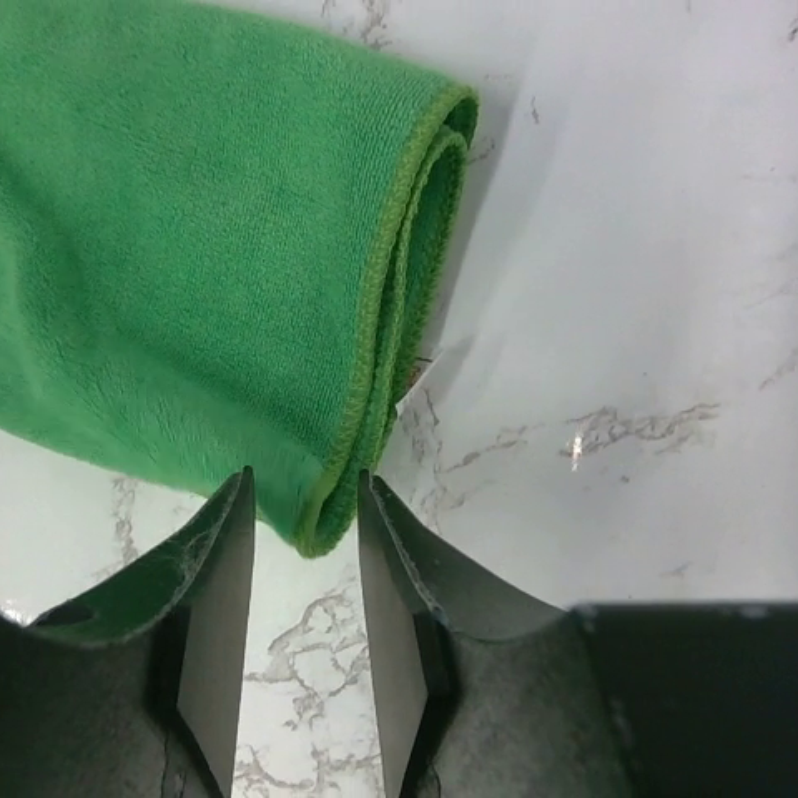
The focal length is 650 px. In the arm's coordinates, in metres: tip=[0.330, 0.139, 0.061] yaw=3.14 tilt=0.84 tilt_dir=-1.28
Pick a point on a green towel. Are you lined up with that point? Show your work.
Green towel: at (133, 231)
Spot straight below the gripper: (328, 476)
Error right in the image ≈ -0.063 m
Error up in the image ≈ 0.068 m
Image right, in the arm's axes = (cos(yaw), sin(yaw)) = (cos(3.14), sin(3.14)) = (-1.000, 0.002)
Image up, in the arm's axes = (-sin(yaw), cos(yaw)) = (-0.002, -1.000)
Move = error right · image right + error up · image up = -0.063 · (-1.000, 0.002) + 0.068 · (-0.002, -1.000) = (0.063, -0.068) m
Target = tip + move = (0.330, 0.139) + (0.063, -0.068) = (0.393, 0.071) m
Distance to move = √(0.063² + (-0.068)²) = 0.093 m
Lined up (within 0.02 m)? 0.093 ≥ 0.02, so no
